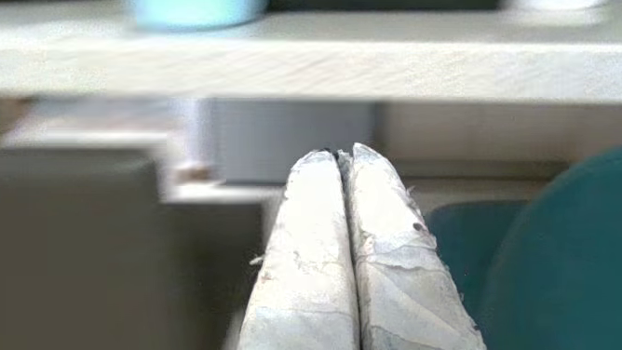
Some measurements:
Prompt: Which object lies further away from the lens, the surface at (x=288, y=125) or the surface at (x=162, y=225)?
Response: surface at (x=288, y=125)

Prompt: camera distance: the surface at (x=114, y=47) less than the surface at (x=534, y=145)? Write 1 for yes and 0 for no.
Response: 1

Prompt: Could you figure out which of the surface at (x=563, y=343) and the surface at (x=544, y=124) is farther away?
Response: surface at (x=544, y=124)

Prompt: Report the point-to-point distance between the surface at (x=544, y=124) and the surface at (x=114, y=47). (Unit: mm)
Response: 2138

